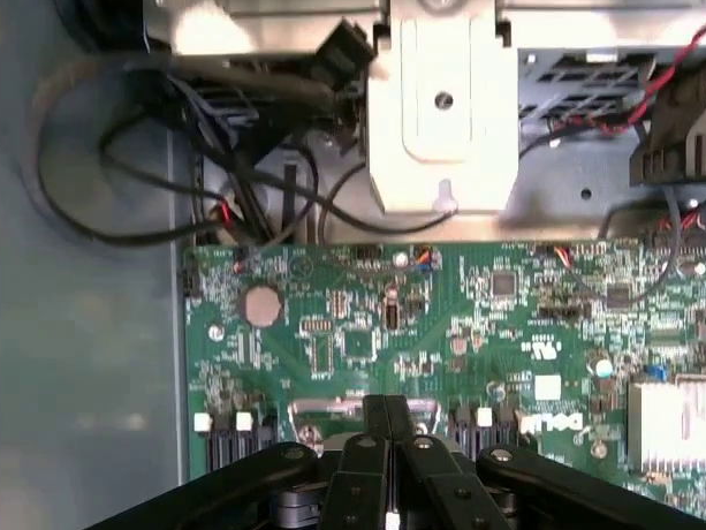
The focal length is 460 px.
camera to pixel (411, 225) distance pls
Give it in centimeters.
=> 24.3 centimeters.
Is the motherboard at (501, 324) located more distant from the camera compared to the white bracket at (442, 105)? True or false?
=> true
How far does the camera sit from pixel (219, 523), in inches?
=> 3.2 inches.
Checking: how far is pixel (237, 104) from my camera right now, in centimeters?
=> Roughly 20.1 centimeters.
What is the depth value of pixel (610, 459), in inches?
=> Somewhere near 9.1 inches.
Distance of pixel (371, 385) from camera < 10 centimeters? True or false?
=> false
